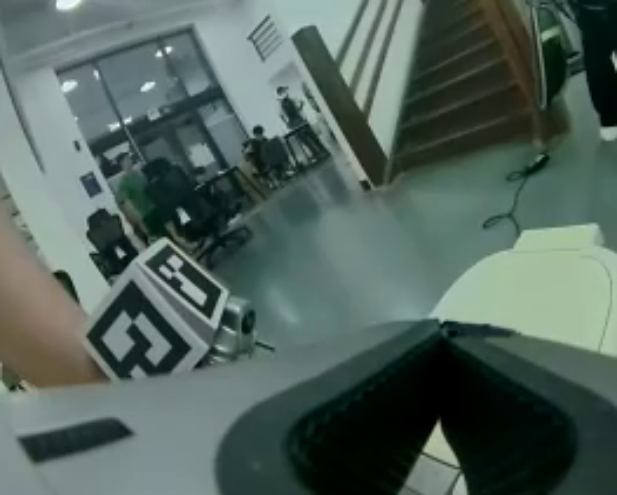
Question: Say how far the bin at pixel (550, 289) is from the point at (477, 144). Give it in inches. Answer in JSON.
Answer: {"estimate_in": 83.9}

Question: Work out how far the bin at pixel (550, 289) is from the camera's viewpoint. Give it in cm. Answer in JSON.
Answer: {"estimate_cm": 29.6}

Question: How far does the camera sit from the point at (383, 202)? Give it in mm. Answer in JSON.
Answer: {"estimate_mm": 2467}

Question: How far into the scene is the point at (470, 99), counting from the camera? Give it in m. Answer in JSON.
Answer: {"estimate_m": 2.164}

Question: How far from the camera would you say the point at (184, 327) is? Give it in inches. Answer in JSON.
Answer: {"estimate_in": 8.4}

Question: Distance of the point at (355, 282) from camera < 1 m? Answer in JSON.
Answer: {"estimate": false}

